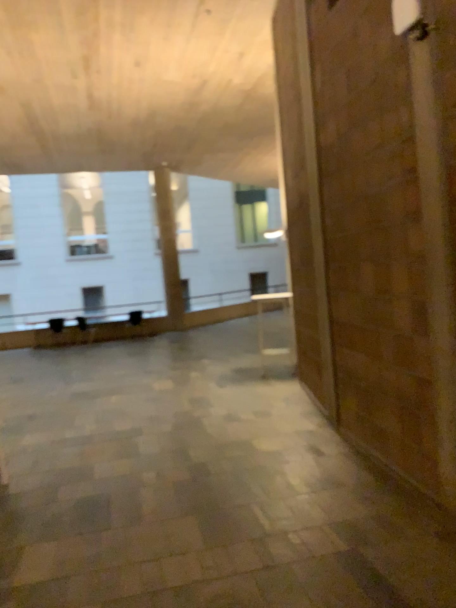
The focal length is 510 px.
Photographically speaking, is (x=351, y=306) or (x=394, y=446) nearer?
(x=394, y=446)

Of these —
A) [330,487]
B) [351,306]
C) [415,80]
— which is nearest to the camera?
[415,80]

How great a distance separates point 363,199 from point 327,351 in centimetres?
164

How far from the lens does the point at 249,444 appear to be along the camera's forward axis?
180 inches

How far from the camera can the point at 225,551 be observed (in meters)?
2.89

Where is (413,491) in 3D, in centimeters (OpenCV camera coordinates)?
(122, 125, 339)

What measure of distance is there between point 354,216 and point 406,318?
1033 mm

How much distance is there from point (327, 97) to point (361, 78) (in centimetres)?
69

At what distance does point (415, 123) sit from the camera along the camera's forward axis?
9.66 ft

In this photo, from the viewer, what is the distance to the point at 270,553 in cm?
283

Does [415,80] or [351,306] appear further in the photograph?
[351,306]

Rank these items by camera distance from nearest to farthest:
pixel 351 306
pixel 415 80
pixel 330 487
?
pixel 415 80
pixel 330 487
pixel 351 306

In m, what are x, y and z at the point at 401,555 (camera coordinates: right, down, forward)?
(0.91, 1.34, 2.70)

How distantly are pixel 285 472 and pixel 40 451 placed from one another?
2349 millimetres

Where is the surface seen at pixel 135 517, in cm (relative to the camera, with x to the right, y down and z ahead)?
(-61, 141, 336)

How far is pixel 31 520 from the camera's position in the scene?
345 cm

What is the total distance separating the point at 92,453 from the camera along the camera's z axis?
4617 mm

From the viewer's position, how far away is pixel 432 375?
306 centimetres

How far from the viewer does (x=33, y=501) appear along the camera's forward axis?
3.73 meters

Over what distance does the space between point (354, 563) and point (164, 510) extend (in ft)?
4.34

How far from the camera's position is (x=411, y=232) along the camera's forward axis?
3.14 metres

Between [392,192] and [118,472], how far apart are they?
2.98 metres
